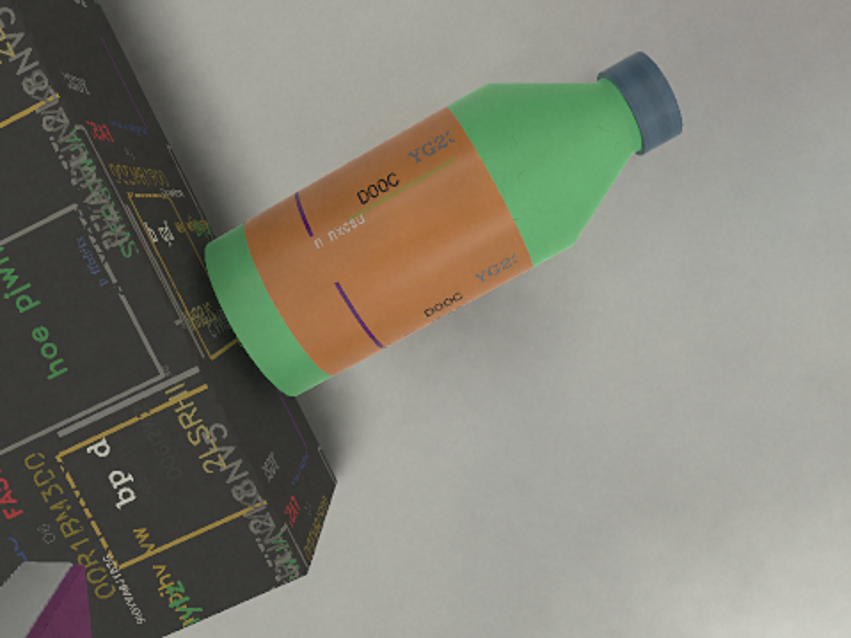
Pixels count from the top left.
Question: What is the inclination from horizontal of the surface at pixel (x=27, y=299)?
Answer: 0°.

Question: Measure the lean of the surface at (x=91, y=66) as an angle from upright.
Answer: 0°.

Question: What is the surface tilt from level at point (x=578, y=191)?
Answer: 42°.

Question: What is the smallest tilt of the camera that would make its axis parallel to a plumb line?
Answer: 8°.

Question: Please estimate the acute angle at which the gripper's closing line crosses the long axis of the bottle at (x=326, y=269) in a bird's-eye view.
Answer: 30°.

